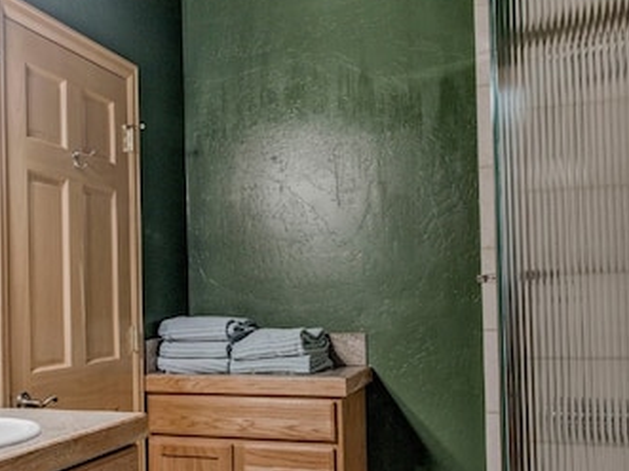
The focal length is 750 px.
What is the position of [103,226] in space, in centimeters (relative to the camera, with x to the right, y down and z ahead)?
(-74, -3, 257)

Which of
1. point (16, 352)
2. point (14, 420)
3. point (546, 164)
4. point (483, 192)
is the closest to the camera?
point (546, 164)

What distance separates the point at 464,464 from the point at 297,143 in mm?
1419

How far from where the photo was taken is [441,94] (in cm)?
302

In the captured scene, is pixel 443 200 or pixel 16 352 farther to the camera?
pixel 443 200

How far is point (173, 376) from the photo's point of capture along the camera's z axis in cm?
269

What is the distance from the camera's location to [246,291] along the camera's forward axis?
3150 mm

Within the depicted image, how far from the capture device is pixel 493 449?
2.78m

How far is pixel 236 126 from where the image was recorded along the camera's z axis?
3214 millimetres

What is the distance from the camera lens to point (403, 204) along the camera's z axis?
9.93 ft

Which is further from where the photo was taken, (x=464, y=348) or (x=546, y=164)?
(x=464, y=348)

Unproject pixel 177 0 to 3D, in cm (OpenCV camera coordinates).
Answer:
(-60, -101, 328)

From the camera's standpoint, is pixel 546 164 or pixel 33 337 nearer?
pixel 546 164

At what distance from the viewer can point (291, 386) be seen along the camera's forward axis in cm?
257

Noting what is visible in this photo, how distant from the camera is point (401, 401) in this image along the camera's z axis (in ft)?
9.73

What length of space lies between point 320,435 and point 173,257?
1018 millimetres

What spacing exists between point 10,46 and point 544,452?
73.7 inches

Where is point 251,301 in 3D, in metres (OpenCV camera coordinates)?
(-0.27, 0.28, 3.14)

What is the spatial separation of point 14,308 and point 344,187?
1479 mm

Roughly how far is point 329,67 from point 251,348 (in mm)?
1205

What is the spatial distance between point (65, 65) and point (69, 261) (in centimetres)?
63

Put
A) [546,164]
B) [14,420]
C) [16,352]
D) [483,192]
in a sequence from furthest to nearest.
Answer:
[483,192], [16,352], [14,420], [546,164]

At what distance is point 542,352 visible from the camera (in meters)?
0.82
